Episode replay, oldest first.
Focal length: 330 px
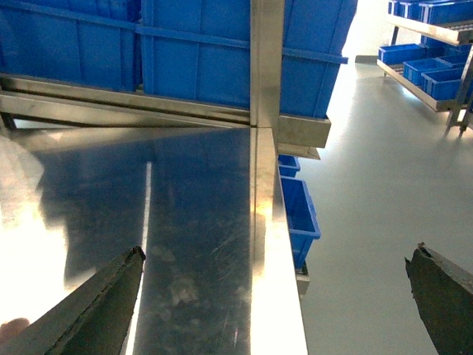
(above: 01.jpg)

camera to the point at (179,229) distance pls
17.6 in

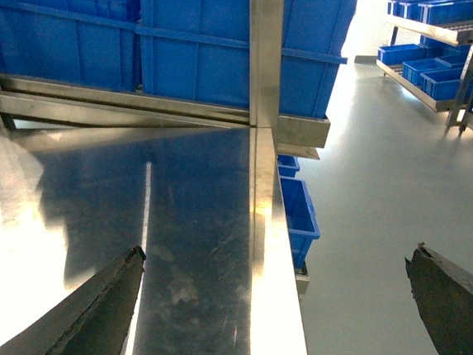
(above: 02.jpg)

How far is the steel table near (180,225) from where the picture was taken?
17.8 in

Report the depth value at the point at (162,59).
30.4 in

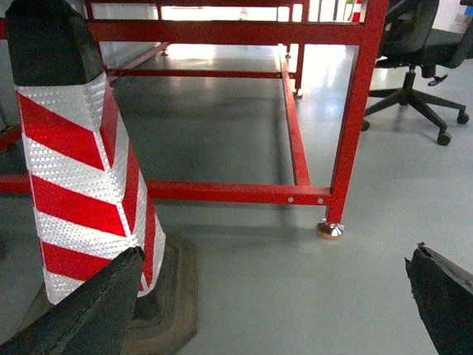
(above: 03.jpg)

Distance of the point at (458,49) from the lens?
53.3 in

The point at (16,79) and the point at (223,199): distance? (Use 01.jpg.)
24.2 in

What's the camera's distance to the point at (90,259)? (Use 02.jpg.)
15.6 in

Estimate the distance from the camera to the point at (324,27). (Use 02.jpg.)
28.3 in

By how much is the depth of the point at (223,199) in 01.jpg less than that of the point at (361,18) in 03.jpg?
6.7 in

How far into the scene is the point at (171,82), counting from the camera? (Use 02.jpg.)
31.5 in

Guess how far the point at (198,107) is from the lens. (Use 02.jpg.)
30.9 in

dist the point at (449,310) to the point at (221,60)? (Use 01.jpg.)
29.6 in

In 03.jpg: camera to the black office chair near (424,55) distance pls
55.2 in

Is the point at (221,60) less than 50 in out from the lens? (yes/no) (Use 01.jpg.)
yes

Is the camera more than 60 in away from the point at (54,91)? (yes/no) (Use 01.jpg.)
no

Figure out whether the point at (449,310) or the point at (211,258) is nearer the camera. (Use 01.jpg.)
the point at (449,310)

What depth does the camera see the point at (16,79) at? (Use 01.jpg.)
30.6 in

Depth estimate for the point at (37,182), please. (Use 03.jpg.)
21.5 in

